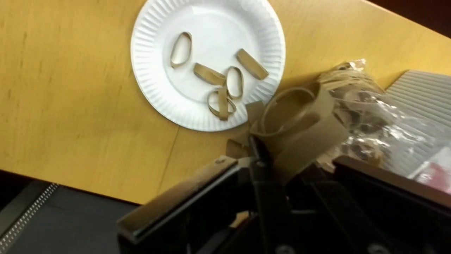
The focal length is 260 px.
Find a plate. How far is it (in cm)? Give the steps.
Position in the image: (229, 25)
Edge pixels: (132, 65), (284, 65)
Apparent span = 284 - 132 = 152 px
Actual span ≈ 22.3 cm
Distance from the camera = focal length * actual span / apparent span = 260 * 22.3 / 152 = 38.1 cm
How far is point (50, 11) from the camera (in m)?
0.356
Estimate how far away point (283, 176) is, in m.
0.121
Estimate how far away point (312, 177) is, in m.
0.117
